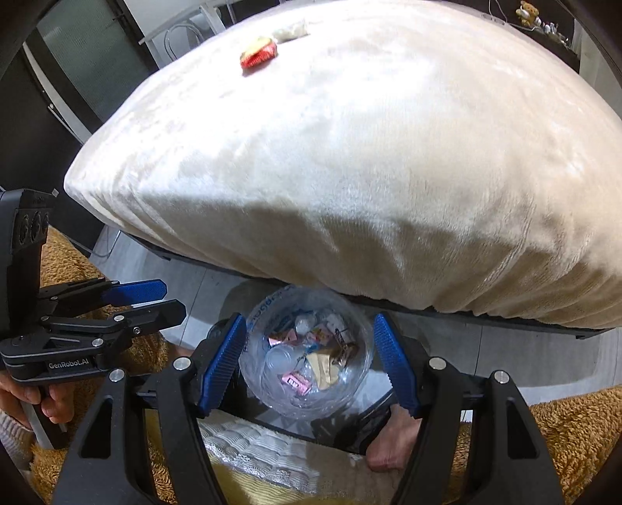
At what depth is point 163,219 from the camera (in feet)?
0.72

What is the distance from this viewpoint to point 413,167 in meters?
0.12

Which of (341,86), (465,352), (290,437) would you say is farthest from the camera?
(465,352)

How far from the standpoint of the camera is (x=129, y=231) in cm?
29.6

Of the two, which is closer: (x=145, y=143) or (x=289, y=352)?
(x=145, y=143)

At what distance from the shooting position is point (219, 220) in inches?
7.17

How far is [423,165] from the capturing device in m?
0.11

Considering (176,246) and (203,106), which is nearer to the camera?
(203,106)

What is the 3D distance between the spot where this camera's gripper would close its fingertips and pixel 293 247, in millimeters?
69

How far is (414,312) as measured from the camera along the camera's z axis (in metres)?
0.51

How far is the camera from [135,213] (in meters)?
0.23

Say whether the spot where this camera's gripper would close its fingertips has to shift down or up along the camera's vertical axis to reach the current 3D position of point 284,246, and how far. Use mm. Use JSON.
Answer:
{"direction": "up", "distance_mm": 45}

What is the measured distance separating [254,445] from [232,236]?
33.8 cm

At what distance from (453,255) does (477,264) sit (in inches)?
0.87

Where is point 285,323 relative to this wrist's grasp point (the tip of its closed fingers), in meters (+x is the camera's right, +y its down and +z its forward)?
(-0.054, 0.116, 0.406)

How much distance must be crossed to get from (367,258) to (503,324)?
21.69 inches

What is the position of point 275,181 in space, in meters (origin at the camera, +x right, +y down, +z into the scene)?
(-0.021, -0.048, 0.145)

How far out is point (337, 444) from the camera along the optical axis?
39.3cm

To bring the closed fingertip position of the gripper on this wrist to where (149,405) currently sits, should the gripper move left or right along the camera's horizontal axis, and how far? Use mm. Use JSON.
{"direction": "left", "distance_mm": 57}

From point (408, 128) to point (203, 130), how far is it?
0.17 meters

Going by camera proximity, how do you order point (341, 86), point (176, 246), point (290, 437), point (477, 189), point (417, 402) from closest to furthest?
point (417, 402) < point (477, 189) < point (341, 86) < point (176, 246) < point (290, 437)

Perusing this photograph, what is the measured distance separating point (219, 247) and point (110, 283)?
0.383 ft

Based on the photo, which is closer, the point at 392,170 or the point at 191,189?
the point at 392,170

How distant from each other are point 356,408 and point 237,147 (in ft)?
1.75

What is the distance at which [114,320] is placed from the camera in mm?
100

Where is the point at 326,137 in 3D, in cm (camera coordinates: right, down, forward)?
(1.2, -7.6, 13.6)

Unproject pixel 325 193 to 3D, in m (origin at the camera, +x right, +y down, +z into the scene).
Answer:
(0.010, -0.038, 0.136)
